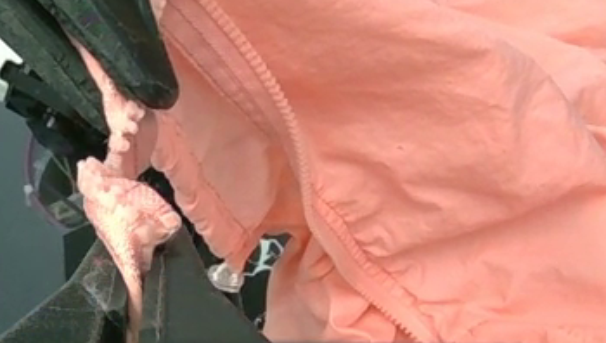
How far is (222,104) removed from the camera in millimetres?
258

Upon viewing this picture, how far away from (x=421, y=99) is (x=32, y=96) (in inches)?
10.26

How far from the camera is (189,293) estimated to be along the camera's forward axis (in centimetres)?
10.1

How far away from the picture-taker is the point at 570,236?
38.6cm

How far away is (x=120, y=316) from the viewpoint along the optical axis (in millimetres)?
93

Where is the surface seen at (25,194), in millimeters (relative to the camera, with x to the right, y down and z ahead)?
(-237, 20, 613)

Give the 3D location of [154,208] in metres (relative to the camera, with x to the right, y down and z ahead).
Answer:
(-0.024, 0.006, 0.120)

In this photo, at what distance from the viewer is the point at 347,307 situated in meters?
0.41

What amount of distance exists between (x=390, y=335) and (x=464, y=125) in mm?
130

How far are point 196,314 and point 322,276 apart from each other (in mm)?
344

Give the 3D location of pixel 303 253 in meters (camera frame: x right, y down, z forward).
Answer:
(-0.001, 0.049, 0.454)

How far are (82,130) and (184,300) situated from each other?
16.00 inches

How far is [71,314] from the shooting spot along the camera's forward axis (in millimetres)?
92

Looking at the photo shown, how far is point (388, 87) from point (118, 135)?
18.7 cm

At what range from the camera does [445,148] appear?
33.5 cm

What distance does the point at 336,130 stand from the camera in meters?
0.33

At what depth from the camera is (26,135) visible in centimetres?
64.6
